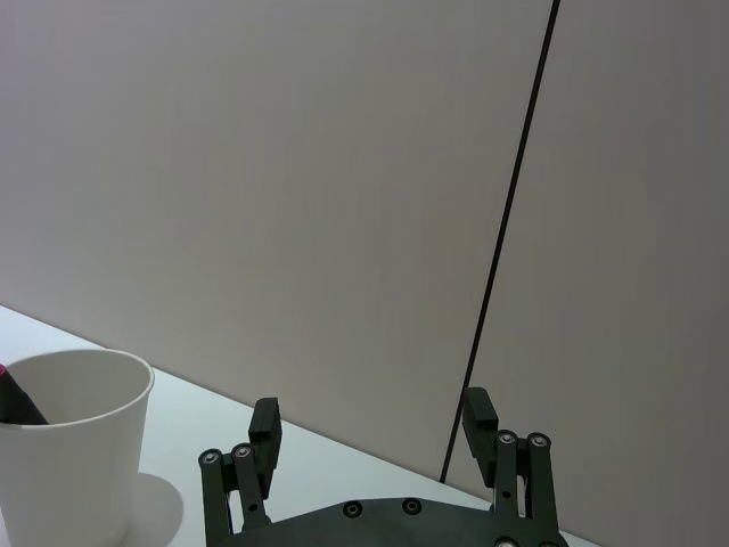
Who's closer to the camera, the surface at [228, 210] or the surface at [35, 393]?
Looks like the surface at [35, 393].
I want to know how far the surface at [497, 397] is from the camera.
I'd estimate 36.2 cm.
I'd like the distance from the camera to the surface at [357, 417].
Around 42.5 cm.
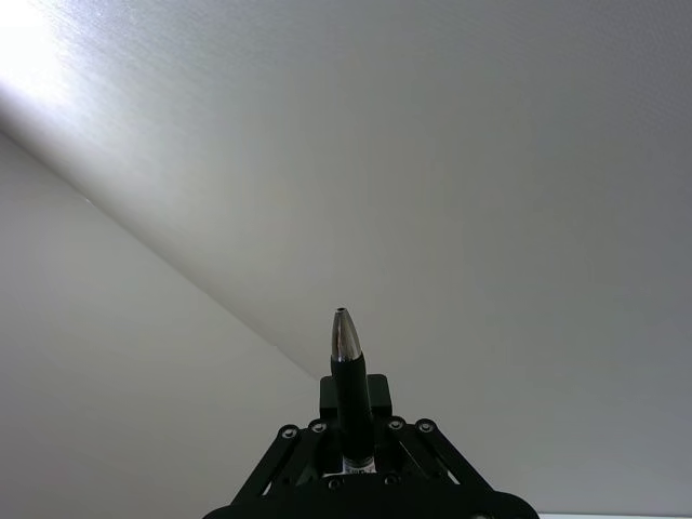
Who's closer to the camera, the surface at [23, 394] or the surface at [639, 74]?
Looks like the surface at [639, 74].
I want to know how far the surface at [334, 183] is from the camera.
I'd estimate 36.3 cm.
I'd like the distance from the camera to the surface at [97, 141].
Around 64.9 cm.
